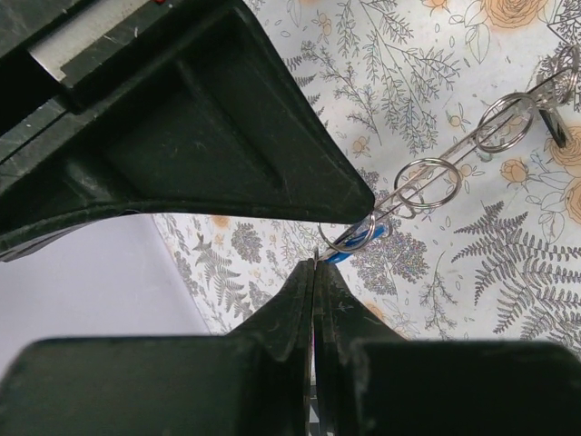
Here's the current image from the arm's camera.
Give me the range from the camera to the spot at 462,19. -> 26.7 cm.
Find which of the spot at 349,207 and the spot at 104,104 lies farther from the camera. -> The spot at 349,207.
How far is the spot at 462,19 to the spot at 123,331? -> 61.4 cm.
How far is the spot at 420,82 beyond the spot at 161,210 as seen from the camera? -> 18.7 cm.
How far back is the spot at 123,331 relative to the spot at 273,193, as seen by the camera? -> 50.2 cm.
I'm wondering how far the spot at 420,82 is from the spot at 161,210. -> 25.6 cm.
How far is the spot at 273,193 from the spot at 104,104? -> 5.3 cm.
